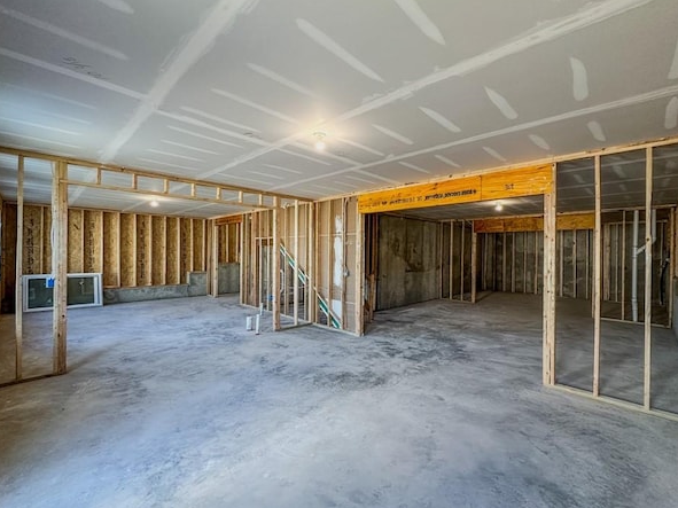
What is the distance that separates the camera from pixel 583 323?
7301 millimetres

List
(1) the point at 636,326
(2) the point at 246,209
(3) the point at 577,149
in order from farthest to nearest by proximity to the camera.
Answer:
(2) the point at 246,209 → (1) the point at 636,326 → (3) the point at 577,149

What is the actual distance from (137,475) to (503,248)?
1370 centimetres

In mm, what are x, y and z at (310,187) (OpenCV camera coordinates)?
(-517, -1189, 5836)

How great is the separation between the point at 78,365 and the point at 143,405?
1.91 metres

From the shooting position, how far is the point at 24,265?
325 inches

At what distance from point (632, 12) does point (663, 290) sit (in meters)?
11.2

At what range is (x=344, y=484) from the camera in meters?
2.19

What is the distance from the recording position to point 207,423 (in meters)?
2.95

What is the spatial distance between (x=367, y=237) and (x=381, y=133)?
197 inches

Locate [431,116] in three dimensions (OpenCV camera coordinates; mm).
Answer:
(787, -1168, 2786)

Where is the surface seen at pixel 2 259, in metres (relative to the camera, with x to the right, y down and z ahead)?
(-7.77, 0.13, 7.44)

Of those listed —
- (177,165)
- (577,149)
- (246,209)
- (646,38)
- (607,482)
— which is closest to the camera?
(646,38)

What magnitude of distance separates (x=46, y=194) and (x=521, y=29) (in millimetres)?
9027

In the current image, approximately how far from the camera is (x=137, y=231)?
32.8 feet

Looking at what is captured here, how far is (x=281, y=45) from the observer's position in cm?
186

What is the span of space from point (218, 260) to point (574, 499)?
1122 cm

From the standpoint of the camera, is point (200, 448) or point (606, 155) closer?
point (200, 448)

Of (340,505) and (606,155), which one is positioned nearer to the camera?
(340,505)

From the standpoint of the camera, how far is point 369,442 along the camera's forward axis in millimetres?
2690

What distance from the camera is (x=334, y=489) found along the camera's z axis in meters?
2.14

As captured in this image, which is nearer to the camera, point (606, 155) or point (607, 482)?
point (607, 482)

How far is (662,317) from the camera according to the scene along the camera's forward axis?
785 centimetres
